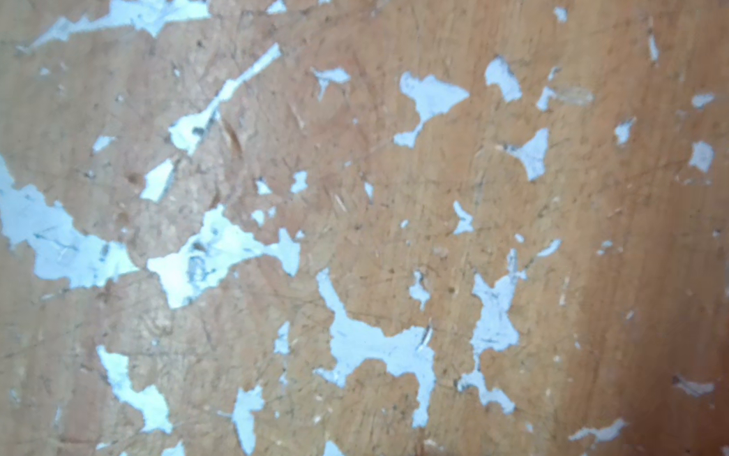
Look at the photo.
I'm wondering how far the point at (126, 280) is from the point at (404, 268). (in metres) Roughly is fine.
about 0.06 meters
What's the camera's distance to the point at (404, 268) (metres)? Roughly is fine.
about 0.10 meters
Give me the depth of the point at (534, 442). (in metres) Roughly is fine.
about 0.10 meters
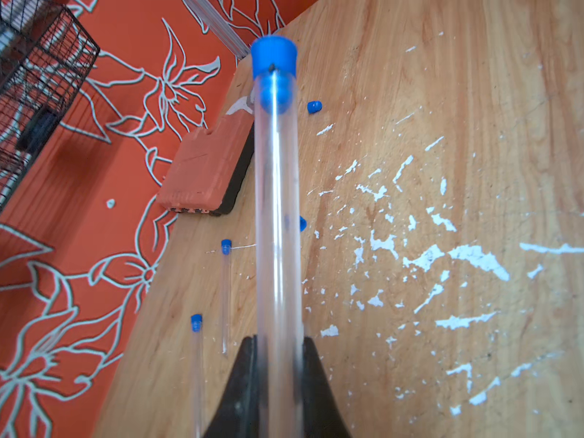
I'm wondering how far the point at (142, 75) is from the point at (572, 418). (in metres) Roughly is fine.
about 0.82 meters
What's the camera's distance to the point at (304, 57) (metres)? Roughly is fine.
about 0.49 meters
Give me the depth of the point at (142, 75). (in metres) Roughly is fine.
about 0.59 meters
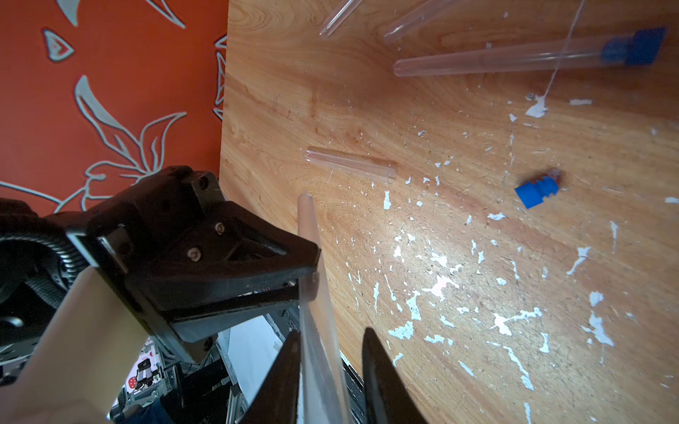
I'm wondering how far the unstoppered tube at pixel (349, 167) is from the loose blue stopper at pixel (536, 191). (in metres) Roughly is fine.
about 0.18 meters
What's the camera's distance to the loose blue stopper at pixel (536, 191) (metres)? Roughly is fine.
about 0.16 meters
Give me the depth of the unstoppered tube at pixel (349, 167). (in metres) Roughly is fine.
about 0.29 meters
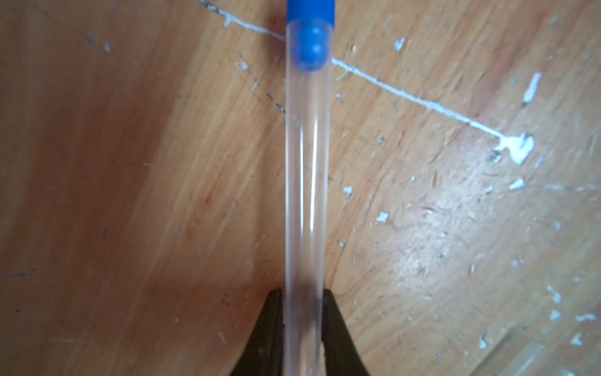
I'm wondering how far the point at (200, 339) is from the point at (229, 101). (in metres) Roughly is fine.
about 0.10 meters
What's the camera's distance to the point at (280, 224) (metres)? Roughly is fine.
about 0.09 meters
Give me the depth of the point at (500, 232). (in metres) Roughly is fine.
about 0.09 meters
